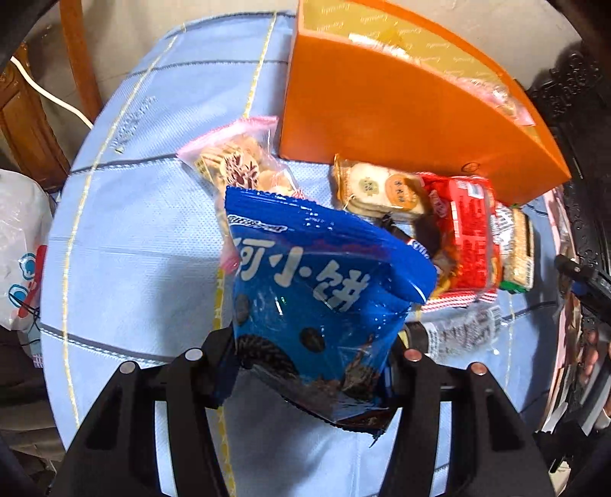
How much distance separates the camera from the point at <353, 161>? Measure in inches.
Roughly 6.8 in.
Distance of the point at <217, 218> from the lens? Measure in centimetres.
Roughly 15.2 cm.
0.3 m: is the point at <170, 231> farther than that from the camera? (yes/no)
No.
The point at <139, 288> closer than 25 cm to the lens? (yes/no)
Yes.
